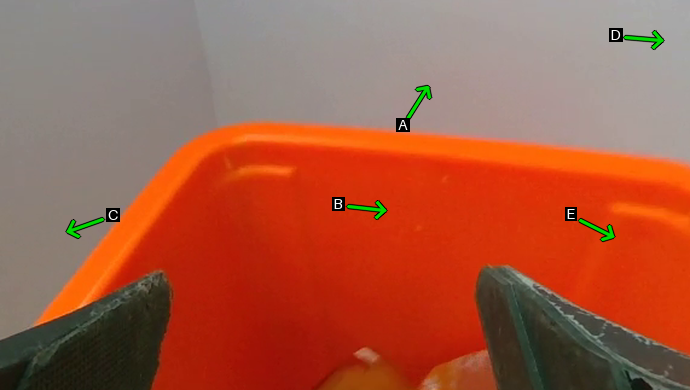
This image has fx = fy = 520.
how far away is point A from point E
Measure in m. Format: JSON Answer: {"result_m": 0.223}
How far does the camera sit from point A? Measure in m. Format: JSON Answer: {"result_m": 0.452}
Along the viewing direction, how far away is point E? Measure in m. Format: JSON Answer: {"result_m": 0.274}
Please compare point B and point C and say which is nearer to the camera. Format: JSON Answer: {"result": "point B"}
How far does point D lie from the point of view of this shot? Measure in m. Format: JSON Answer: {"result_m": 0.350}
